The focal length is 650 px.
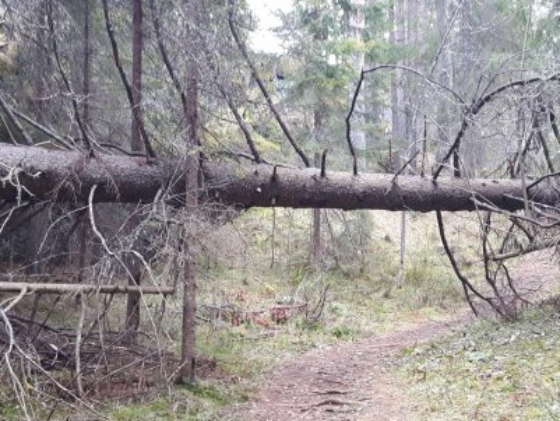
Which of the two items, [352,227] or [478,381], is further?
[352,227]

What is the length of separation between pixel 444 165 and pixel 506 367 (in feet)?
11.5

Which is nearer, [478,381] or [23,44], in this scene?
[478,381]

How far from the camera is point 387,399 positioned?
8081mm

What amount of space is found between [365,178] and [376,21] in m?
9.72

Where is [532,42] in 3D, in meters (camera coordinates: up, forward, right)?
(4.28, 16.93, 6.42)

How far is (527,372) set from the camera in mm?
7507

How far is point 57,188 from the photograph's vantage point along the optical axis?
7.41m

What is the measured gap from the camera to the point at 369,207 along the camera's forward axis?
33.5 feet

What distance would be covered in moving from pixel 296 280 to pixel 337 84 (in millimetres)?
4809

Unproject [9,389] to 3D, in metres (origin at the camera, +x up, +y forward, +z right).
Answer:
(-1.91, 6.91, -2.90)

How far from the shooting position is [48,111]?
9.69 m

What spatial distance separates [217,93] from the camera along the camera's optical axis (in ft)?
28.7

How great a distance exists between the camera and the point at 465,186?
10.7 m

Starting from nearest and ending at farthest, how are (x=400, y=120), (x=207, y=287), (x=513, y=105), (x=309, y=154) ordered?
(x=513, y=105) < (x=207, y=287) < (x=309, y=154) < (x=400, y=120)

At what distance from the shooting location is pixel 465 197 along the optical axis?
1066 centimetres

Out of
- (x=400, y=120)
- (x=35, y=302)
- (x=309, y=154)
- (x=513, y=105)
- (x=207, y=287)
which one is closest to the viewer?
(x=35, y=302)

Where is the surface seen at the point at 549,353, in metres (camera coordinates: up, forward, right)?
(-1.70, 8.16, 3.23)

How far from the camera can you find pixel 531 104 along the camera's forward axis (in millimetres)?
8633

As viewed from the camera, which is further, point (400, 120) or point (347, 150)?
point (400, 120)

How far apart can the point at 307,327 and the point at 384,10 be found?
10400mm

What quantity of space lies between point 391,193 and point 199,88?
351 cm

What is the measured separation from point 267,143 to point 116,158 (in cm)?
343
